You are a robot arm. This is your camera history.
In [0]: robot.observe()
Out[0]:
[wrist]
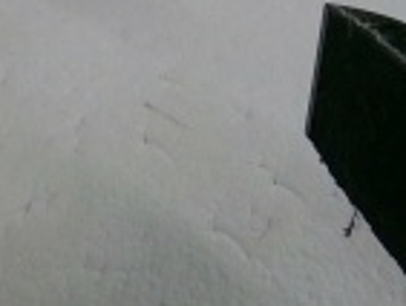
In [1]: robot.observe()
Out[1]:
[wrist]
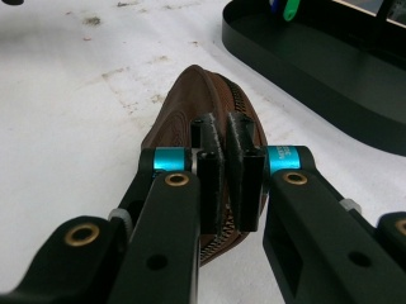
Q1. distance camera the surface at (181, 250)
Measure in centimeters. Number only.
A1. 5.0

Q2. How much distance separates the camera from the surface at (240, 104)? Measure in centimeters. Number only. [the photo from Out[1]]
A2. 11.7

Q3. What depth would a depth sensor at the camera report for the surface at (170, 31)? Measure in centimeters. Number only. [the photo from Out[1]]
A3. 35.8

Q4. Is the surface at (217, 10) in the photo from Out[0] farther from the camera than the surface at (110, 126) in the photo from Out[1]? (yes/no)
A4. No.

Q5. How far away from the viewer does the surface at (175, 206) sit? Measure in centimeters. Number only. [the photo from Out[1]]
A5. 6.2

